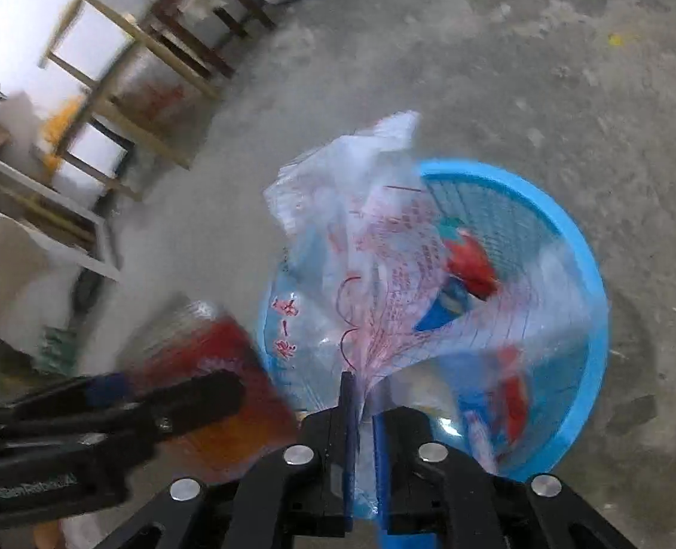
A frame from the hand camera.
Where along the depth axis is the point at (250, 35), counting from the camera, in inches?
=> 54.2 in.
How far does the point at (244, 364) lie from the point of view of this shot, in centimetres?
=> 14.2 cm.
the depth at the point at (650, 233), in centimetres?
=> 32.0 cm.
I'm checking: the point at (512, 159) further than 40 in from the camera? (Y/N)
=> N.
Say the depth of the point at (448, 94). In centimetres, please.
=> 57.9 cm.
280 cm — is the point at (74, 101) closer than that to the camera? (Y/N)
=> Y.
